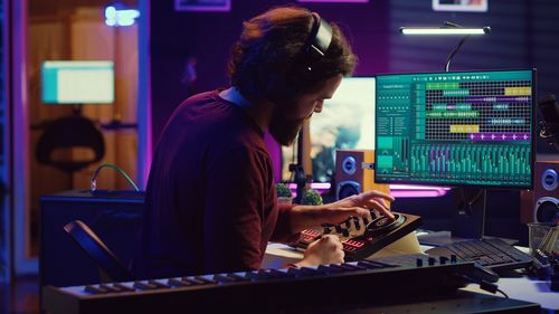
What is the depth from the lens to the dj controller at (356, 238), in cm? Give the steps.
Opposite edges: (304, 249), (419, 216)
True size across the view ≈ 33.8 cm
Apparent size = √((419 − 304)² + (249 − 216)²) = 120 px
Focal length ≈ 840 px
Distance = focal length × true size / apparent size = 840 × 33.8 / 120 = 236.6 cm
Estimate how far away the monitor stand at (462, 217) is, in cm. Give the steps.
Opposite edges: (419, 235), (485, 235)
True size across the view ≈ 21.5 cm
Apparent size = 485 − 419 = 66 px
Distance = focal length × true size / apparent size = 840 × 21.5 / 66 = 273.6 cm
